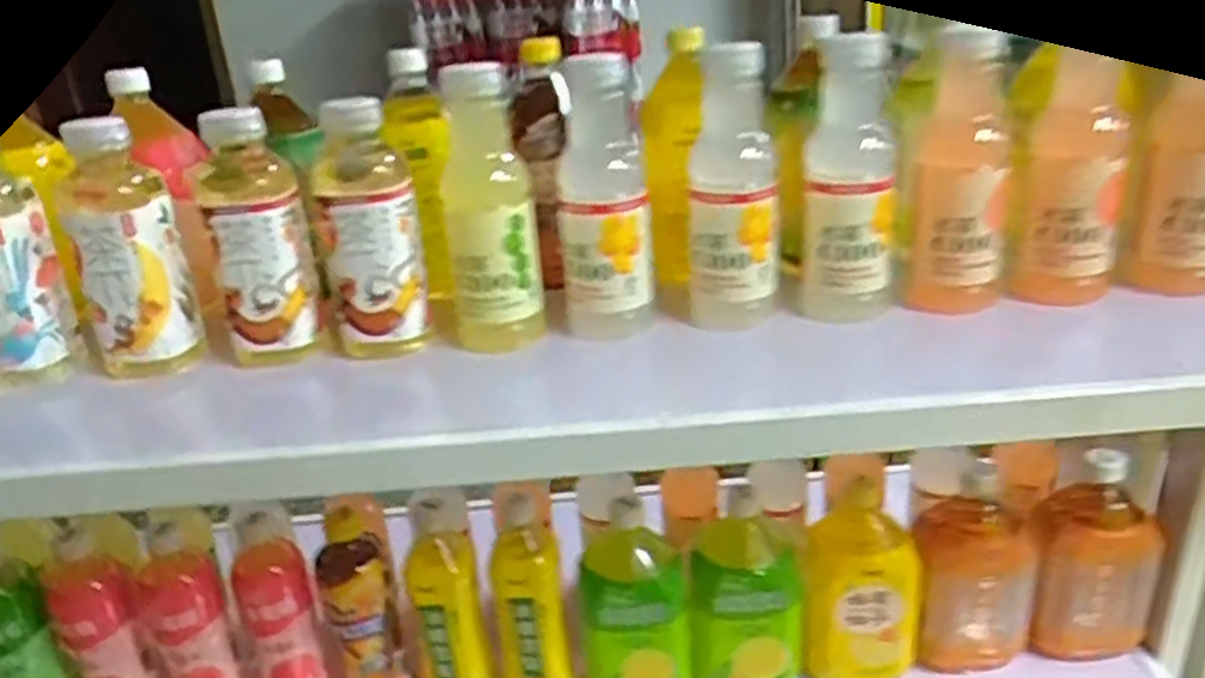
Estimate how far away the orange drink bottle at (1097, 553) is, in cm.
78.9
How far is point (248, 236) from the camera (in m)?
0.594
